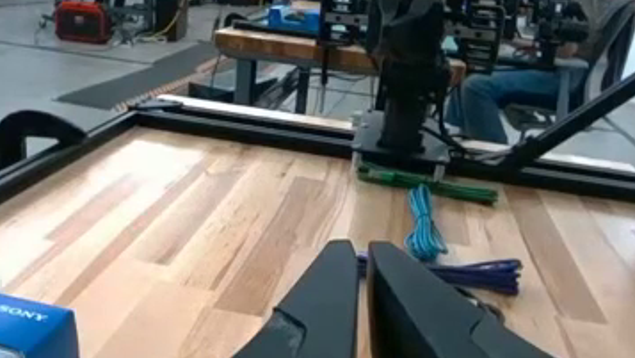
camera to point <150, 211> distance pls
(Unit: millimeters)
568 millimeters
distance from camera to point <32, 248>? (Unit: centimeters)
47.4 centimeters
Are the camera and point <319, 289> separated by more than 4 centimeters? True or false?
true
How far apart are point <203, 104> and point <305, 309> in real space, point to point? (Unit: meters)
0.840 meters
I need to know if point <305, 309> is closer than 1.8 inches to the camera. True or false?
false
